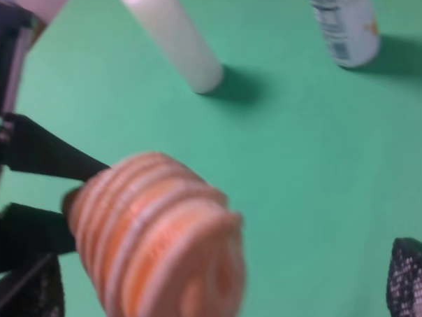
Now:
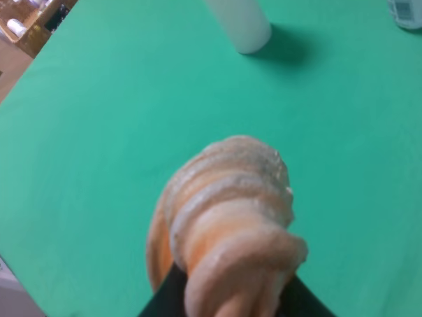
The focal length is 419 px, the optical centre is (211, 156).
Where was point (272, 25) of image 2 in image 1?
[224, 66]
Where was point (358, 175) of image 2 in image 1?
[309, 205]
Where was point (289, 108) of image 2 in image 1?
[243, 143]
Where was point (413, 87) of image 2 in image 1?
[354, 121]
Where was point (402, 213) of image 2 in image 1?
[351, 238]
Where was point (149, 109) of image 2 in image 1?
[108, 150]
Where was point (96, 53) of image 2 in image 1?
[55, 96]
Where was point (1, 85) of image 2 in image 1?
out of view
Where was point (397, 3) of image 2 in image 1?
[335, 45]
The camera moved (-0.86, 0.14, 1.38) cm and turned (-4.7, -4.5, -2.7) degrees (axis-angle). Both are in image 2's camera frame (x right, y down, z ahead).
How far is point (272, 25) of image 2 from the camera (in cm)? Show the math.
Same point in image 1: (224, 66)
Lens distortion: small
With the camera's turn undone = (224, 66) rotated by (4.7, 4.5, 2.7) degrees = (263, 30)
Disparity in x = 263 − 272 = -9 px, too small to triangulate
Depth by eye ≈ 52.5 cm
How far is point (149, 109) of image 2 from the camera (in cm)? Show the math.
Same point in image 1: (108, 150)
Lens distortion: small
With the camera's turn undone = (108, 150) rotated by (4.7, 4.5, 2.7) degrees = (143, 112)
Disparity in x = 143 − 149 = -6 px, too small to triangulate
Depth by eye ≈ 56.2 cm
